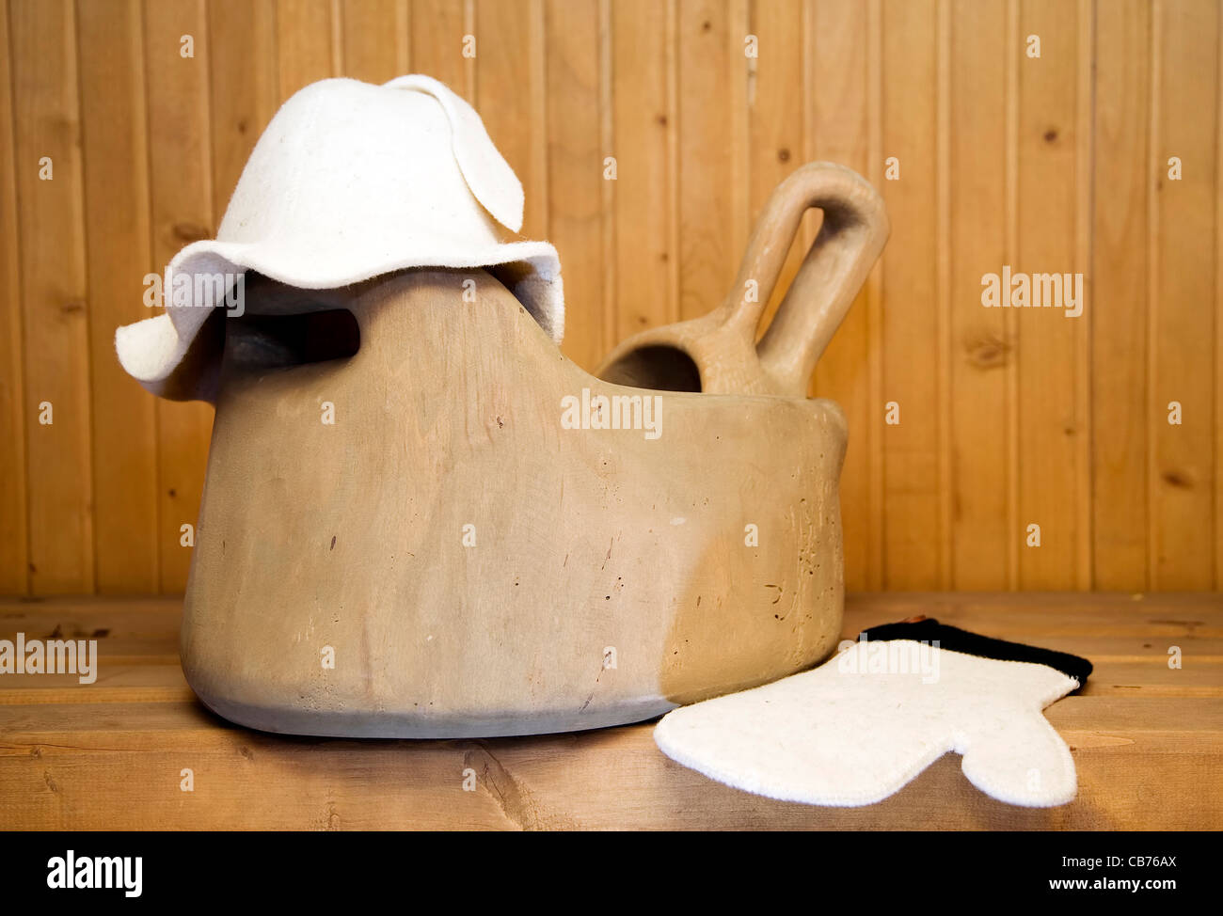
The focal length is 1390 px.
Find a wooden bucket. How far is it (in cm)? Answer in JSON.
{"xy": [496, 525], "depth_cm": 78.1}
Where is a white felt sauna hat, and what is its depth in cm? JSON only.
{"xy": [354, 215], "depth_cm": 78.7}
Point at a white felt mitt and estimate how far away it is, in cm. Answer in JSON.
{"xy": [889, 723], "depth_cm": 78.9}
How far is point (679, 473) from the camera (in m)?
0.829
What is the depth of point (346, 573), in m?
0.776
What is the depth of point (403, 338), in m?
0.786
